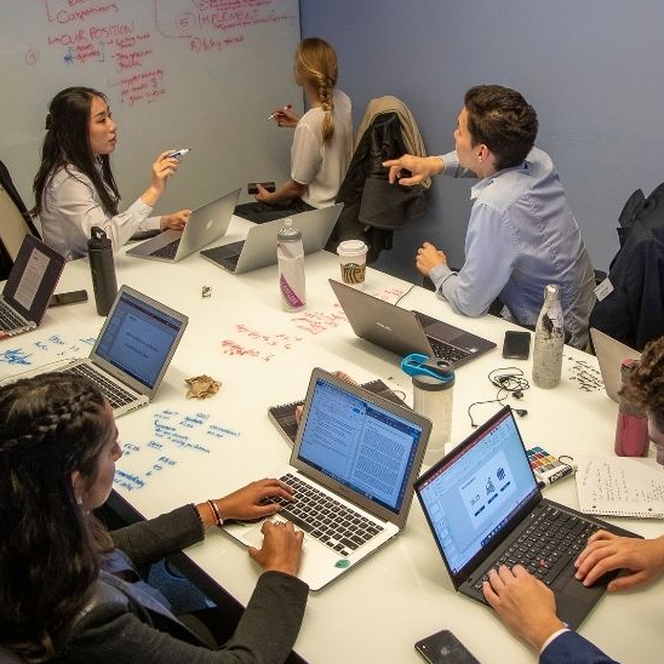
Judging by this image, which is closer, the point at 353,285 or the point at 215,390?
the point at 215,390

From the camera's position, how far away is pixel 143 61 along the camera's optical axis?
13.5 ft

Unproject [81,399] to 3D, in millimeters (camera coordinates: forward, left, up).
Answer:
(1317, 377, -101)

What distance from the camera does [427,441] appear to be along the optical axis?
163 centimetres

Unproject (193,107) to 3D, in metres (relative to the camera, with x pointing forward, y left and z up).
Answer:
(4.36, 0.71, 1.15)

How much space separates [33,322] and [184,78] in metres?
2.04

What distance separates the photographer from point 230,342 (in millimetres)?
2519

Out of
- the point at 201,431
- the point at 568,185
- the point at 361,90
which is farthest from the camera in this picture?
the point at 361,90

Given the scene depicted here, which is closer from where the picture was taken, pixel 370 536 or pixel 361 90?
pixel 370 536

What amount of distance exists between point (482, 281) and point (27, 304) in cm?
142

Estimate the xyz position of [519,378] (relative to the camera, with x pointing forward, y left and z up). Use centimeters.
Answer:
(223, -49, -12)

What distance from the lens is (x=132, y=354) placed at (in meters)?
2.32

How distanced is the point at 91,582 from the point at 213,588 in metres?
0.45

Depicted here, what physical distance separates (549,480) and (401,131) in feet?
8.34

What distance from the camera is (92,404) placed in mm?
1328

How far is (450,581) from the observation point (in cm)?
159

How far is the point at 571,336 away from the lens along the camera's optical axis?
275 centimetres

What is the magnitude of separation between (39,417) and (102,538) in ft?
0.88

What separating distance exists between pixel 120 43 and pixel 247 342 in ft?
7.09

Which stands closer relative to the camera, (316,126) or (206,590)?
(206,590)

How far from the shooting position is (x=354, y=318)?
2412 mm

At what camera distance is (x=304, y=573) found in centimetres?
162

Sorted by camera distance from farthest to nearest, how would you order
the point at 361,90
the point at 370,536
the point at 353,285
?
the point at 361,90
the point at 353,285
the point at 370,536
